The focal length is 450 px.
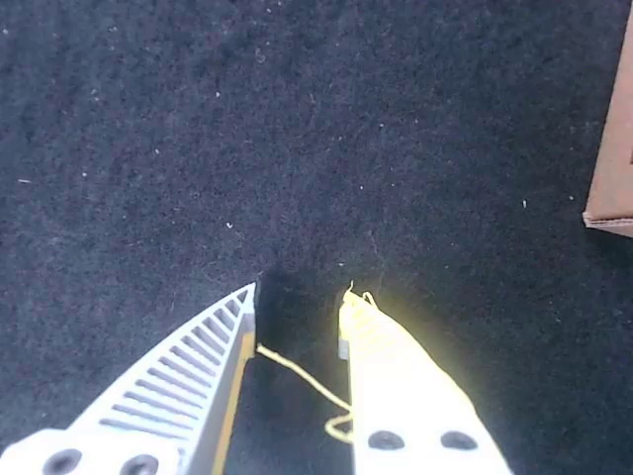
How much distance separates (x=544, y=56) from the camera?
137mm

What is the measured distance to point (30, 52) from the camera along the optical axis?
0.447 feet

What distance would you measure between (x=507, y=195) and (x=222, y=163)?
8.7cm

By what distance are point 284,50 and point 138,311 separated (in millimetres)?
90

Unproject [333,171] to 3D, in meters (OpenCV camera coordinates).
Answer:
(0.009, -0.018, 0.136)

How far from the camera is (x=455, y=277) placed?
0.135 metres

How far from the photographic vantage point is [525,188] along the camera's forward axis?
0.136 metres

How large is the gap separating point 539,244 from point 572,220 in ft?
0.041

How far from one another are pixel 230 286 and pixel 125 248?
0.034 m

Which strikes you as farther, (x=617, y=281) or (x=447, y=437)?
(x=617, y=281)

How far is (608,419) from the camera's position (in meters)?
0.135

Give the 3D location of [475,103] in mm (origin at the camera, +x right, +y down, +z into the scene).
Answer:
(51, -39, 137)

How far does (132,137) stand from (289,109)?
4.8 cm

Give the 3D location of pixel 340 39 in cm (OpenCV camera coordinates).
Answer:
(1.1, -5.8, 13.7)

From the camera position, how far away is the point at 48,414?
0.440 feet

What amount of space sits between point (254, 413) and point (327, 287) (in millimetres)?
43

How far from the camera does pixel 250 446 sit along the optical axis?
135 millimetres

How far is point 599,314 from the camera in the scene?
135 millimetres

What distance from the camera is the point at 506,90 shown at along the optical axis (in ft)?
0.449

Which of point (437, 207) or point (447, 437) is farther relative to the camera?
point (437, 207)

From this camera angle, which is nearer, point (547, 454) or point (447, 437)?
point (447, 437)
